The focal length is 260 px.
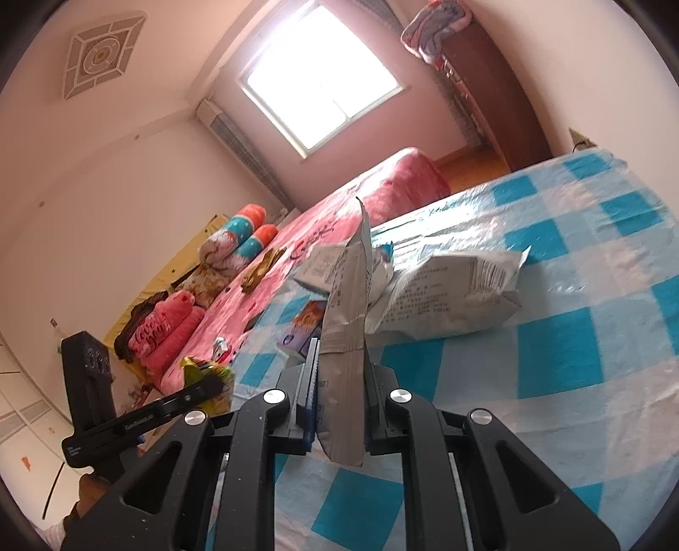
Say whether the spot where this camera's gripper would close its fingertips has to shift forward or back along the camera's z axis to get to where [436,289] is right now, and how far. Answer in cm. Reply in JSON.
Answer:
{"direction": "forward", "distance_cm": 5.8}

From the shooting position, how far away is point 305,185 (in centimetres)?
303.3

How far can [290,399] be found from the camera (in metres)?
0.079

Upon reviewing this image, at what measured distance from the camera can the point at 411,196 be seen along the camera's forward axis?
113.0 centimetres

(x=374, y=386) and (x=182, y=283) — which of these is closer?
(x=374, y=386)

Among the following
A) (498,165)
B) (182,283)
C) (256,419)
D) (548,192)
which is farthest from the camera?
(182,283)

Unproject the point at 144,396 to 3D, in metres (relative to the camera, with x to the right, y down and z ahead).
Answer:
(-1.518, 0.885, 1.428)

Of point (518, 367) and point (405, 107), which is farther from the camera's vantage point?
point (405, 107)

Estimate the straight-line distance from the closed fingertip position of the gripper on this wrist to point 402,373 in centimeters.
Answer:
8.1

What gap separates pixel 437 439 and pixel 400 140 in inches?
107.73

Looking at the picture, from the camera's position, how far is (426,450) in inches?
2.06

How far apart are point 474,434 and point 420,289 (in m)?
0.142

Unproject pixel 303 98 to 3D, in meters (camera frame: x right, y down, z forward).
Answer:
(-0.428, -2.037, 2.374)

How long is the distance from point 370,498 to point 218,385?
16.2cm

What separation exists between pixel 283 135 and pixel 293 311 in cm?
294.6

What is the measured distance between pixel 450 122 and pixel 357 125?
0.940 metres

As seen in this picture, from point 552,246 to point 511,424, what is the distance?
14.9 cm

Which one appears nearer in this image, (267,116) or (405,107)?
(405,107)

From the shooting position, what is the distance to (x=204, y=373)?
0.673 feet

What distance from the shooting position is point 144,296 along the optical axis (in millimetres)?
1873

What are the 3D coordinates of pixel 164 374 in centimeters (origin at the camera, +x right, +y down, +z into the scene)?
(-123.8, 65.5, 143.4)

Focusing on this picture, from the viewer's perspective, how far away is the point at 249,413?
66 millimetres

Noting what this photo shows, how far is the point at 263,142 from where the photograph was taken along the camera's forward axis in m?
2.798

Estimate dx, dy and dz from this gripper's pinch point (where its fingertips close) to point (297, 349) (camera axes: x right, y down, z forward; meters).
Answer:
(-0.048, 0.036, 0.137)

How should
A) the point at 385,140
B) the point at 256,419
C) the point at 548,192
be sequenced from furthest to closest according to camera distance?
the point at 385,140 > the point at 548,192 > the point at 256,419

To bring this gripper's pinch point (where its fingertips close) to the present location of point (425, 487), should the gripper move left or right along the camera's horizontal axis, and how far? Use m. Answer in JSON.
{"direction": "right", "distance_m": 0.017}

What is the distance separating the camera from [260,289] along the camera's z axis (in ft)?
3.721
